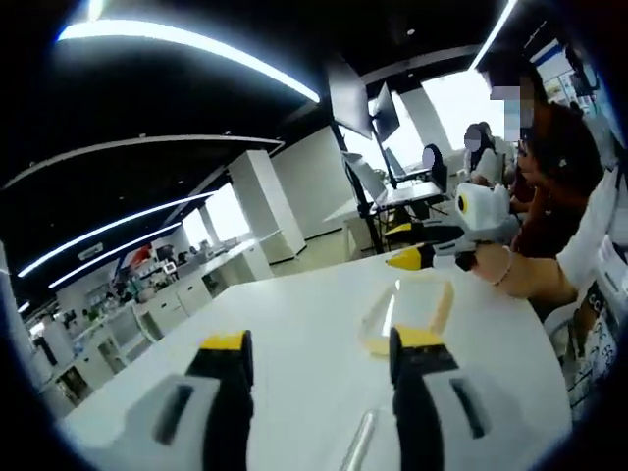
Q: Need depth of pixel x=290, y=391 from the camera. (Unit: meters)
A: Roughly 0.265 m.
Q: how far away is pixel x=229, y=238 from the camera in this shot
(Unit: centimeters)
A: Roughly 525.3 cm.
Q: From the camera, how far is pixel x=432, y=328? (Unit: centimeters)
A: Roughly 27.9 cm.
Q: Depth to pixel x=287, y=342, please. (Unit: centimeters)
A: Roughly 40.6 cm.
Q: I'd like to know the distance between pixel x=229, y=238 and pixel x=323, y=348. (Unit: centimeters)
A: Roughly 547.2 cm.
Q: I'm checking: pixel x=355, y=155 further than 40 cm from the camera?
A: Yep.
